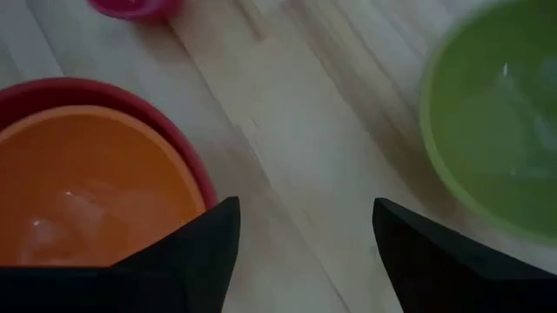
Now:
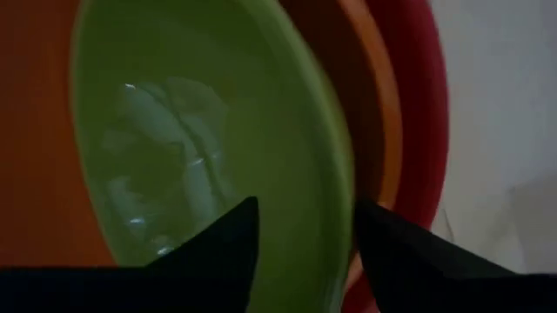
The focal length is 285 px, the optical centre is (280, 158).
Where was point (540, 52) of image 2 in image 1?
[352, 149]
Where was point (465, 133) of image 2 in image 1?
[323, 210]
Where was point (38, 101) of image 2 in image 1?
[14, 232]
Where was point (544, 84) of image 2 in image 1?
[363, 168]
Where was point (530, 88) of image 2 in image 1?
[355, 172]
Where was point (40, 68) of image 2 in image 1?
[19, 211]
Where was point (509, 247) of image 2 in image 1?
[394, 300]
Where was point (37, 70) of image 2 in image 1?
[17, 213]
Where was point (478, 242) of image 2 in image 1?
[367, 299]
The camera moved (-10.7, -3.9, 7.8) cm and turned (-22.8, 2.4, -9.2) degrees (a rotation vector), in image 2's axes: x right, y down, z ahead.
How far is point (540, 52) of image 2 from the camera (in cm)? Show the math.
Same point in image 1: (352, 149)
Lens distortion: small
Without the rotation = (352, 149) rotated by (22.8, -2.4, 9.2) degrees = (355, 41)
Parallax in x = 355 - 540 = -185 px
Pixels from centre = 355 - 280 = 75 px
Depth = (focal length * move right - pixels from centre * move ahead) / parallax = (285 * (-10.7) - 75 * 7.8) / (-185) = (-3049.5 - 585) / (-185) = -3634.5 / (-185) = 19.6 cm
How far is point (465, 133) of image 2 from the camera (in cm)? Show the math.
Same point in image 1: (323, 210)
Lens distortion: small
Without the rotation = (323, 210) rotated by (22.8, -2.4, 9.2) degrees = (311, 101)
Parallax in x = 311 - 465 = -154 px
Pixels from centre = 311 - 280 = 31 px
Depth = (focal length * move right - pixels from centre * move ahead) / parallax = (285 * (-10.7) - 31 * 7.8) / (-154) = (-3049.5 - 241.8) / (-154) = -3291.3 / (-154) = 21.4 cm
